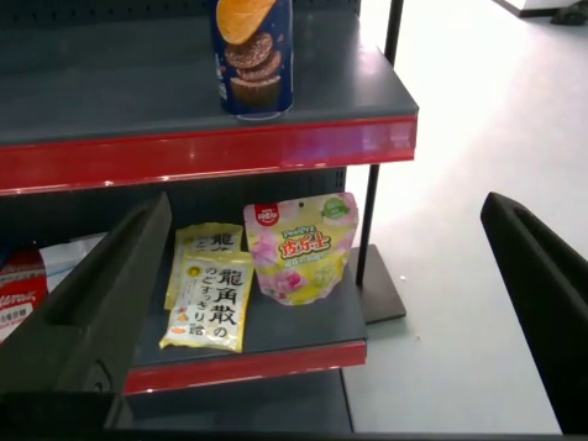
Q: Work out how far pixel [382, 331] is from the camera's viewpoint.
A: It's roughly 4.1 ft from the lens.
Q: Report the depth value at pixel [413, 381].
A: 3.8 ft from the camera.
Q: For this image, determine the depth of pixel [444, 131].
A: That's 6.4 ft.
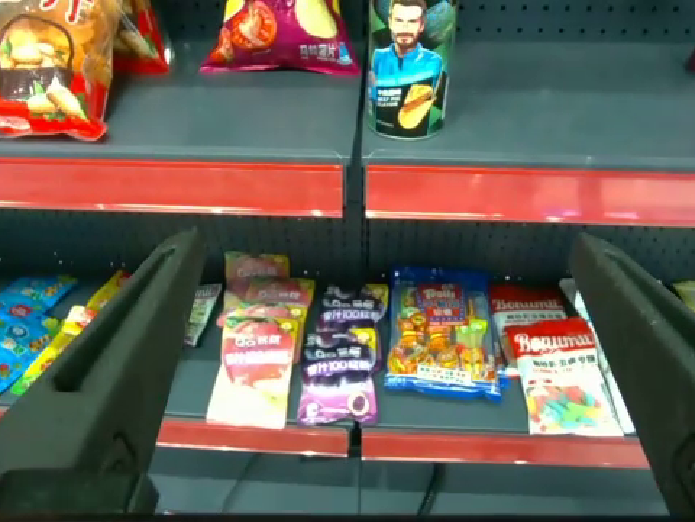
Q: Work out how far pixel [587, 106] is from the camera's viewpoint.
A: It's roughly 1.5 ft from the lens.
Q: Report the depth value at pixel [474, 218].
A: 1.2 ft from the camera.
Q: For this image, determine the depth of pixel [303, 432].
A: That's 2.1 ft.
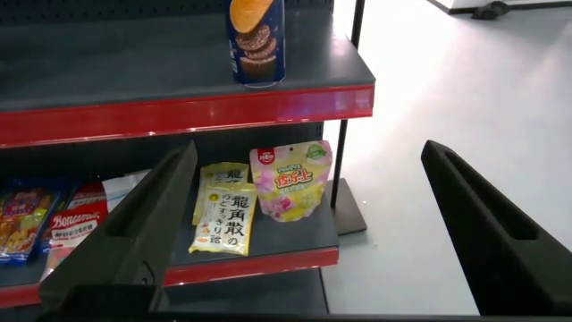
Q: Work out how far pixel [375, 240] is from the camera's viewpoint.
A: It's roughly 4.1 ft from the lens.
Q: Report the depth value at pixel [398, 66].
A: 7.2 ft from the camera.
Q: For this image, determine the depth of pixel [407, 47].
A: That's 7.7 ft.
